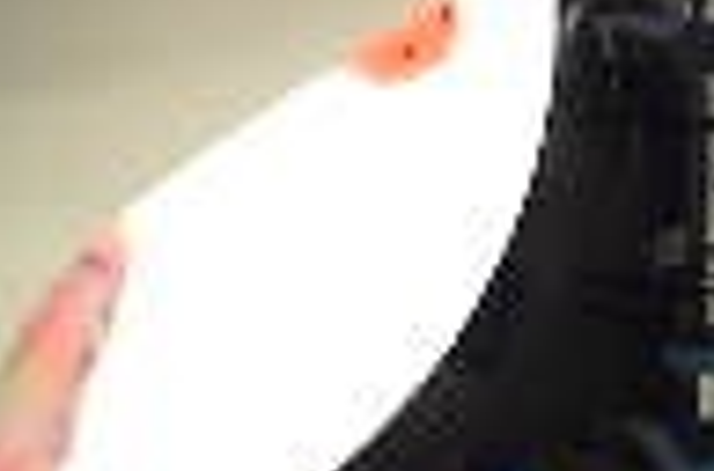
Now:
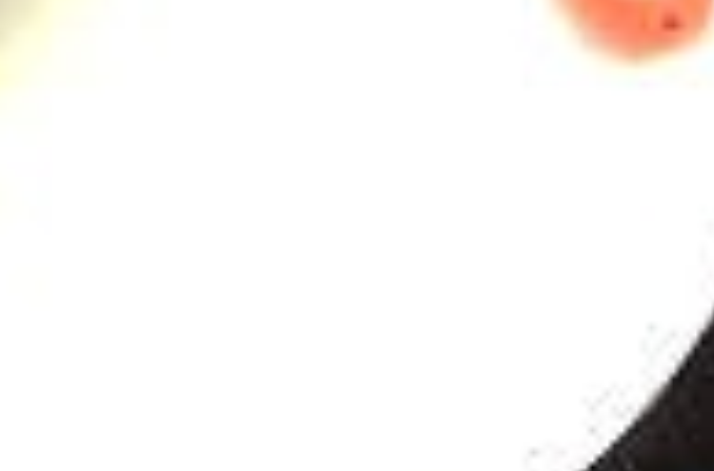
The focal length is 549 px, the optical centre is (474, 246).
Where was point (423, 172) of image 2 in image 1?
[192, 180]
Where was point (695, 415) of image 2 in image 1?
[514, 412]
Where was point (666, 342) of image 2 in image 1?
[427, 338]
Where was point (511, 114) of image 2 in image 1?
[272, 128]
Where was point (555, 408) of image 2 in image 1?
[326, 389]
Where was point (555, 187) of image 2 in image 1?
[314, 192]
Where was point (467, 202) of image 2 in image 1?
[232, 206]
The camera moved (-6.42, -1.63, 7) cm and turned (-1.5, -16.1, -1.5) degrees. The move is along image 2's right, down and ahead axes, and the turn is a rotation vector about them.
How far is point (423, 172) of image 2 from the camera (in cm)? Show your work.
Match in image 1: (192, 180)
Lens distortion: too large to triangulate
Depth by eye ≈ 36.8 cm
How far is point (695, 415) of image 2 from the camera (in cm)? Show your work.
Match in image 1: (514, 412)
Lens distortion: too large to triangulate
Depth by eye ≈ 157.0 cm
